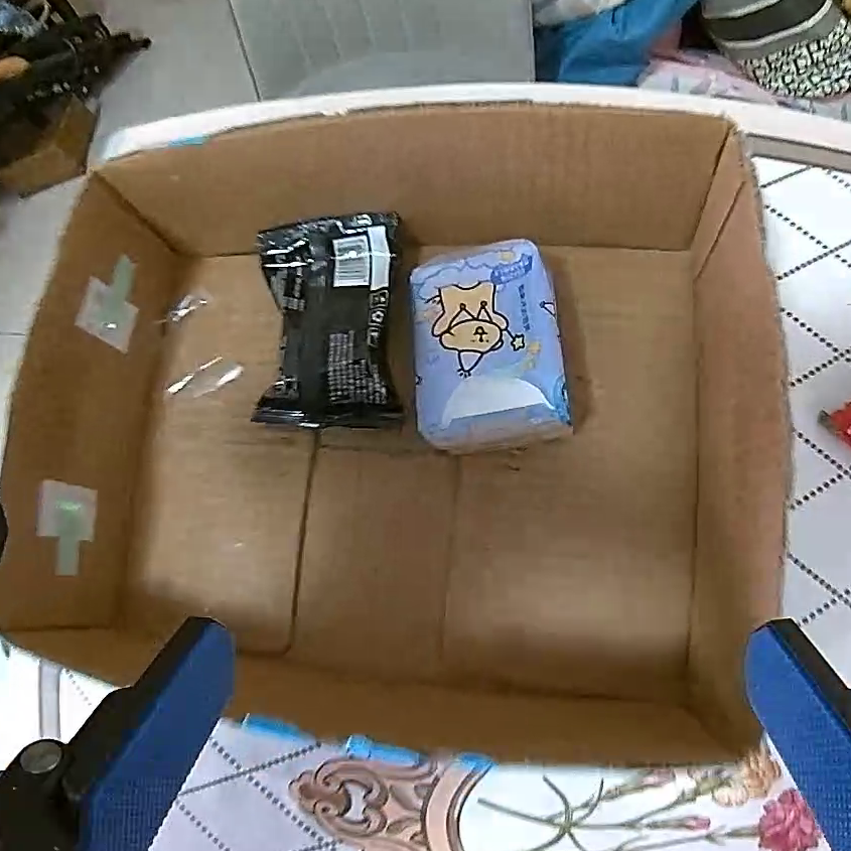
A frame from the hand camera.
In a mirror-image copy of this picture, where would the light blue tissue pack located at 493,347 be relative to the black snack pack located at 332,327: left or right?
=> Left
When shrinking the frame from the right edge only, which survives the crop longest, the black snack pack located at 332,327 or the light blue tissue pack located at 493,347?
=> The black snack pack
